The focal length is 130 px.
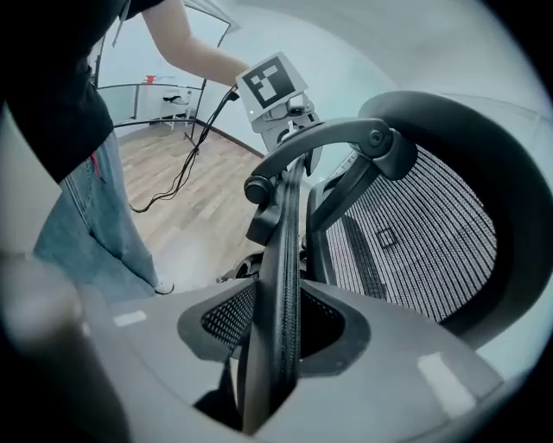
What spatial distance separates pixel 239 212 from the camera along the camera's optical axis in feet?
4.647

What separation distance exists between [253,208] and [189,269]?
3.115 ft

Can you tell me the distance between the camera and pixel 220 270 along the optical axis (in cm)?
95.4

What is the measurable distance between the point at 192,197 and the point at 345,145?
2436mm

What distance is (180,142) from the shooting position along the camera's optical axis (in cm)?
167.6

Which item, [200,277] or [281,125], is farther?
[200,277]

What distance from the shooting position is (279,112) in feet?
0.518

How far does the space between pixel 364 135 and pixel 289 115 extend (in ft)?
0.361

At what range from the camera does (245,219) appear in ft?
4.603

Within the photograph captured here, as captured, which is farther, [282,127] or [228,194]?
[228,194]

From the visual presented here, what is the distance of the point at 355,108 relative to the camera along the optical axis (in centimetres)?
150.0

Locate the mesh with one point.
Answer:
[415, 234]

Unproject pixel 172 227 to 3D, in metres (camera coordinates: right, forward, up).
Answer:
(-0.891, 0.938, -0.087)

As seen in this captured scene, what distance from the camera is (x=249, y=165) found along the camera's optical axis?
213.8 centimetres

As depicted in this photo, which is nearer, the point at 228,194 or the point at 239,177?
the point at 228,194

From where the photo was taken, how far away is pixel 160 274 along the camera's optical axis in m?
0.685

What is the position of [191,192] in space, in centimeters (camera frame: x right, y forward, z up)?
(-92.5, 125.4, 27.4)

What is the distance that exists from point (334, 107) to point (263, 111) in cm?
234.0
